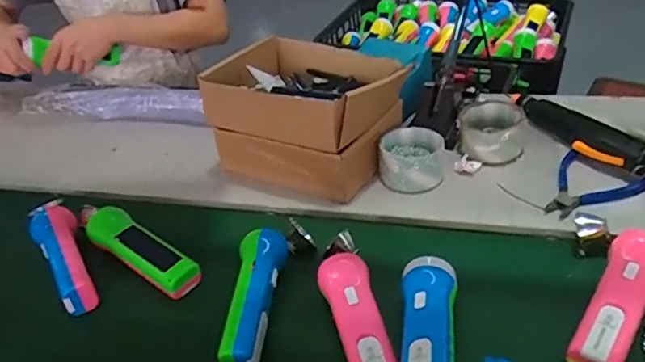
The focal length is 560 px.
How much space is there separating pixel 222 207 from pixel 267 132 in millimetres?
120

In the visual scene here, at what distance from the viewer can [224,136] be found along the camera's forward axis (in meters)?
0.789

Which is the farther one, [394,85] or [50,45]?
[50,45]

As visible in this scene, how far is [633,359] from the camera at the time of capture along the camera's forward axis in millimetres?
500

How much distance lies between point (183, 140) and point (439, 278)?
508 mm

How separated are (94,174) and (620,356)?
701 millimetres

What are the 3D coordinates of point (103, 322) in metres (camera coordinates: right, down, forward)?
(-0.263, 0.171, 0.678)

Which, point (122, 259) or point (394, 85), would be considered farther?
point (394, 85)

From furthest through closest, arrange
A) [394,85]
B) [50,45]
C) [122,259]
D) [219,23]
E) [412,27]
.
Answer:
1. [412,27]
2. [219,23]
3. [50,45]
4. [394,85]
5. [122,259]

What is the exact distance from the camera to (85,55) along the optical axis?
3.429ft

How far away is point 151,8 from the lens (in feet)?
3.816

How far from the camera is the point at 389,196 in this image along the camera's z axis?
721 millimetres

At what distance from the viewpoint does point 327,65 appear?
2.765 ft

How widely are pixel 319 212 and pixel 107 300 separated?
27.8cm

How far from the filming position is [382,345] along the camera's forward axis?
0.514 metres

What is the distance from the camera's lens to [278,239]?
0.627 metres

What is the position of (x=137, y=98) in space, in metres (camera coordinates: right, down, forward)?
(-0.318, -0.141, 0.970)

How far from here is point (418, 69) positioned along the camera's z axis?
883mm

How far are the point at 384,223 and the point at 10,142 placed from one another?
0.686 meters

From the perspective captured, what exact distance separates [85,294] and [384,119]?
1.390 feet

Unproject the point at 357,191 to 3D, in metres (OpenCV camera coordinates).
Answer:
(0.046, 0.013, 0.734)

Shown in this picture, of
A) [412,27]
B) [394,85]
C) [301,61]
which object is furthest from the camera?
[412,27]

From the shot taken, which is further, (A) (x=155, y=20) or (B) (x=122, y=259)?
(A) (x=155, y=20)
